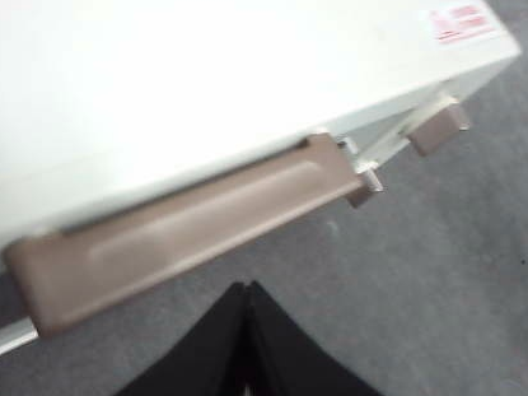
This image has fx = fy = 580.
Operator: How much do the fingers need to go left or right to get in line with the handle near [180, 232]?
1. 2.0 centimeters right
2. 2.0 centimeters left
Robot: 2.
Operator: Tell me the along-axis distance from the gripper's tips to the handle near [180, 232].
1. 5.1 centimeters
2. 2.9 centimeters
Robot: 1.
